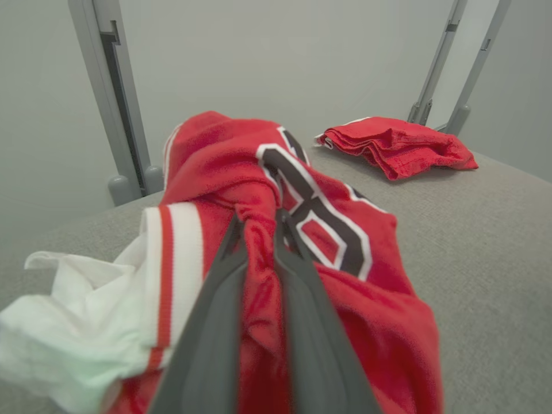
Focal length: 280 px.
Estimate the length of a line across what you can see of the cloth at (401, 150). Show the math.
Real size ≈ 20.9 cm
Opposite edges: (324, 132), (472, 168)
Size in pixels = √((472 − 324)² + (168 − 132)²) = 152 px
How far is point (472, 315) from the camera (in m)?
0.202
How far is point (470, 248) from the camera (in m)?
0.258
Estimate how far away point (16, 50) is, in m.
0.365
